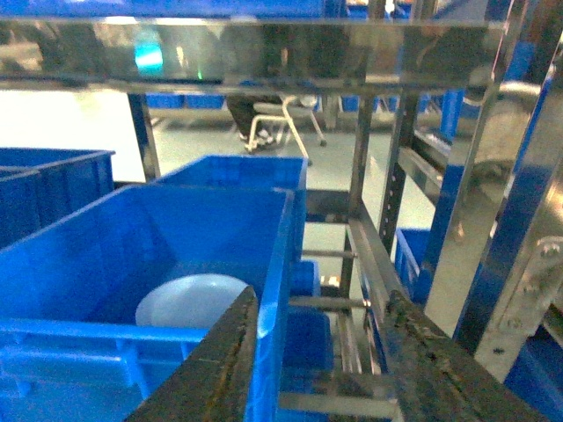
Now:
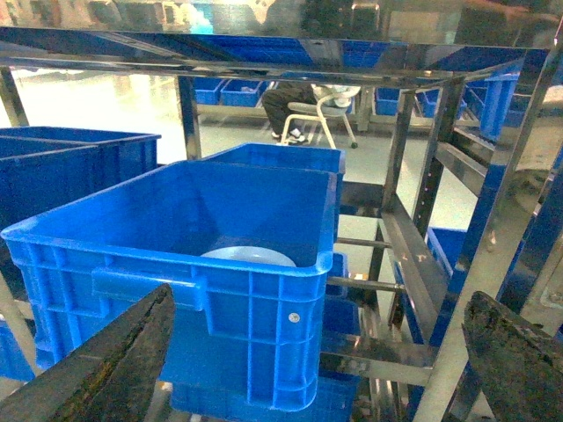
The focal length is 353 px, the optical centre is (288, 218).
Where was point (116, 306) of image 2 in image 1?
[37, 383]
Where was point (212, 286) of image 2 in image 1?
[144, 356]
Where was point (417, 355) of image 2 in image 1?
[382, 387]
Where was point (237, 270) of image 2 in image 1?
[168, 340]
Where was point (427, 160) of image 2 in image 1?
[391, 163]
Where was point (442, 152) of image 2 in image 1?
[403, 158]
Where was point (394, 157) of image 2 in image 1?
[358, 159]
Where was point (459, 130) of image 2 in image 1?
[419, 133]
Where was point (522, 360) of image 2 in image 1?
on the gripper
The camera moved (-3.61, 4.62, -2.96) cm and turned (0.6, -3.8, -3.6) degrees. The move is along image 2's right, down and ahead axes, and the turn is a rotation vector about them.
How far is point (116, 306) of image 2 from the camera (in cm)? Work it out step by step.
Same point in image 1: (37, 383)
Lens distortion: small
Without the rotation = (37, 383) rotated by (-0.6, 3.8, 3.6) degrees = (60, 365)
Shift in y = 365 − 306 = 59 px
Pixels from centre = 365 − 218 = 147 px
Depth = (focal length × move down − pixels from centre × move ahead) / shift = (353 × 4.62 − 147 × (-2.96)) / 59 = (1630.86 − (-435.12)) / 59 = 2065.98 / 59 = 35.0 cm
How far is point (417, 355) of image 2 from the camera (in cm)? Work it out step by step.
Same point in image 1: (382, 387)
Lens distortion: small
Without the rotation = (382, 387) rotated by (-0.6, 3.8, 3.6) degrees = (397, 401)
Shift in y = 401 − 355 = 46 px
Pixels from centre = 401 − 218 = 183 px
Depth = (focal length × move down − pixels from centre × move ahead) / shift = (353 × 4.62 − 183 × (-2.96)) / 46 = (1630.86 − (-541.68)) / 46 = 2172.54 / 46 = 47.2 cm
